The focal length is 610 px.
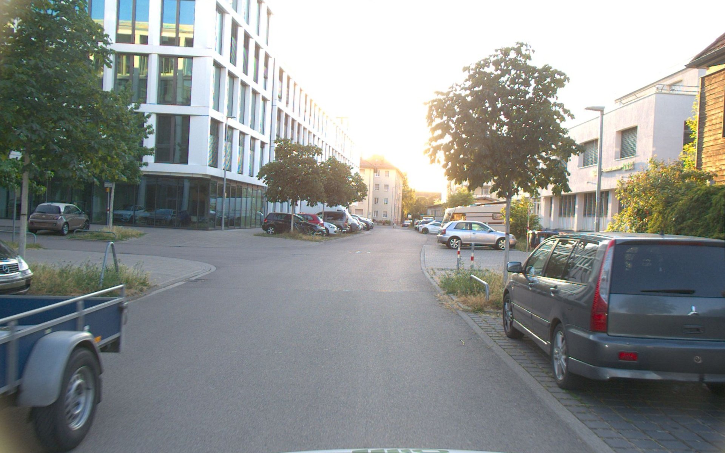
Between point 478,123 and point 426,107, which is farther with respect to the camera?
point 426,107

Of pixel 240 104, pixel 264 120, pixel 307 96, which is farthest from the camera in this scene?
pixel 307 96

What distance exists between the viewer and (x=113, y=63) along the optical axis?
39.6 feet

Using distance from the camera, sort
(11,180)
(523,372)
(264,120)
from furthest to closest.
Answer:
(264,120) > (11,180) > (523,372)

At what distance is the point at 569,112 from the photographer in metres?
12.1

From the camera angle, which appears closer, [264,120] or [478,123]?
[478,123]

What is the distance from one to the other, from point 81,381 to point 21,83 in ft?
25.9

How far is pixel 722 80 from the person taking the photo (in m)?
16.5

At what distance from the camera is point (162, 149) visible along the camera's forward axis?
1479 inches

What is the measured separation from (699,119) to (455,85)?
32.3 feet

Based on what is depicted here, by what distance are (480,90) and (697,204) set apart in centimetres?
468

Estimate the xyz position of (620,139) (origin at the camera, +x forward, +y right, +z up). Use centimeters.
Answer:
(3820, 1578, 501)

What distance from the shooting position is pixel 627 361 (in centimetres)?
492

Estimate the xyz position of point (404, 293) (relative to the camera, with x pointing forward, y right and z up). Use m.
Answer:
(13.18, 0.78, -1.46)

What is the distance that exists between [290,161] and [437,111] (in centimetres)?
2570

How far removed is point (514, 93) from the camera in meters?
11.7

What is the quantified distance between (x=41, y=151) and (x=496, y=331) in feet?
27.4

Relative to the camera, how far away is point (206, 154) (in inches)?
1467

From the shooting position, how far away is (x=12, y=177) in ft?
67.1

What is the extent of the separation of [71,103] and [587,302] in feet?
31.3

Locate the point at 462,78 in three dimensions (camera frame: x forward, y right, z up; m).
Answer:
(11.76, 1.82, 2.65)

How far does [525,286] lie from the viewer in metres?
7.60

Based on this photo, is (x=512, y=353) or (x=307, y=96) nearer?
(x=512, y=353)
